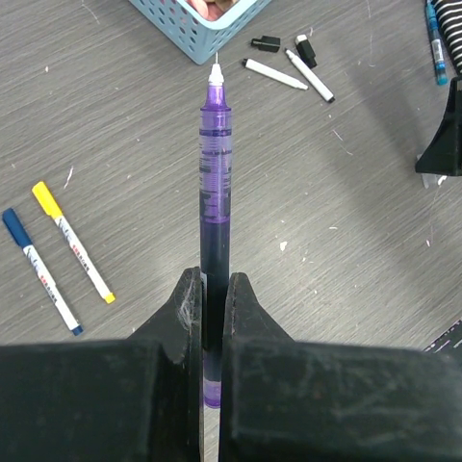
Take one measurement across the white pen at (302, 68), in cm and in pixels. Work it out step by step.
Real size ≈ 8.3 cm
Edges: (286, 49), (332, 101)
Apparent size = √((332 − 286)² + (101 − 49)²) = 69 px
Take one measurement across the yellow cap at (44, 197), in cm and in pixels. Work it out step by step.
Real size ≈ 3.8 cm
Edges: (36, 184), (56, 216)
Apparent size = √((56 − 36)² + (216 − 184)²) = 38 px
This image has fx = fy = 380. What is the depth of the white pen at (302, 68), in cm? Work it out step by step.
Distance = focal length × real size / apparent size = 380 × 8.3 / 69 = 45.7 cm
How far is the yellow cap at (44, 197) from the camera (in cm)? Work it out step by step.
Distance = focal length × real size / apparent size = 380 × 3.8 / 38 = 38.0 cm
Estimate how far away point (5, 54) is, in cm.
39.8
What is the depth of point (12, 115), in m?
0.390
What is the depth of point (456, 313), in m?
0.447
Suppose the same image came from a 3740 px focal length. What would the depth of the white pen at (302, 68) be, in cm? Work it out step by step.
Distance = focal length × real size / apparent size = 3740 × 8.3 / 69 = 449.9 cm
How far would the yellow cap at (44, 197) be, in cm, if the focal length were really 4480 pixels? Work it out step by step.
Distance = focal length × real size / apparent size = 4480 × 3.8 / 38 = 448.0 cm
